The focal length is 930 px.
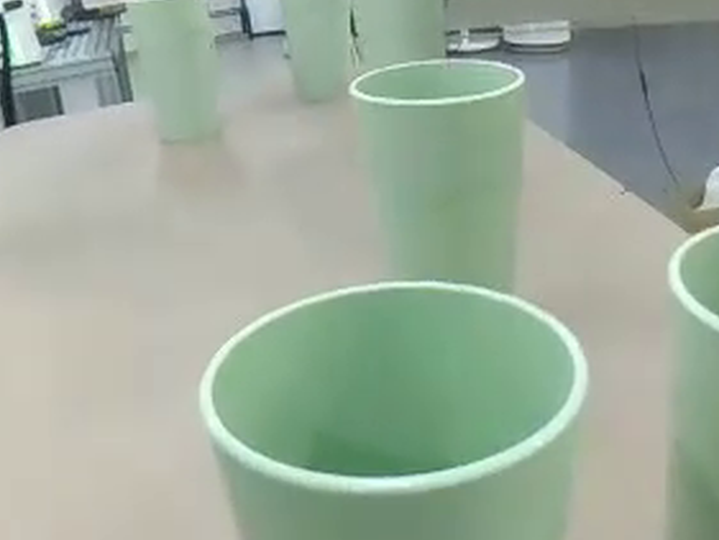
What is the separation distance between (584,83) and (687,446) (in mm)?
4459

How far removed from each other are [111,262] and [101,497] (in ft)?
0.994

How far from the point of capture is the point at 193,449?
1.541 feet

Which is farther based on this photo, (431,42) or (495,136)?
(431,42)

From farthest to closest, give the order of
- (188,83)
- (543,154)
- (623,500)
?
1. (188,83)
2. (543,154)
3. (623,500)

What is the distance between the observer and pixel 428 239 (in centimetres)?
46.1

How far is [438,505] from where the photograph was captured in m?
0.176

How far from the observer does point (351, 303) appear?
0.251 m

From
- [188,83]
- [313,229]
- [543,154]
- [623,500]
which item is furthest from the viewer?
[188,83]

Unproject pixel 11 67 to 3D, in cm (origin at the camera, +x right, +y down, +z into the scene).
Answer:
(-91.7, -55.4, 231.2)

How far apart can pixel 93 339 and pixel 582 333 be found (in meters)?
0.313

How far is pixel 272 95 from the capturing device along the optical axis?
3.738ft

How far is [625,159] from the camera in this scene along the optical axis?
11.338 feet

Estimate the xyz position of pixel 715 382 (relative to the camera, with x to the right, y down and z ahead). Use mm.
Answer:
(90, 27, 220)

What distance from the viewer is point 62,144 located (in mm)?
1039

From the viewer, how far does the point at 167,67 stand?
37.43 inches

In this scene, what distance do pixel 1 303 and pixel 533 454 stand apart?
567 mm

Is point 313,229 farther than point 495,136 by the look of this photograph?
Yes

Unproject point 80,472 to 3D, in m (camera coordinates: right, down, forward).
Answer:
(-0.145, 0.105, 0.458)

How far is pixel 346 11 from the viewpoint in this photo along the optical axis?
1048mm

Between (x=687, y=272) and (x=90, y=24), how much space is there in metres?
2.945

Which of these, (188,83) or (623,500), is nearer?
(623,500)

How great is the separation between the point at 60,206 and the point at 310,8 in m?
0.379
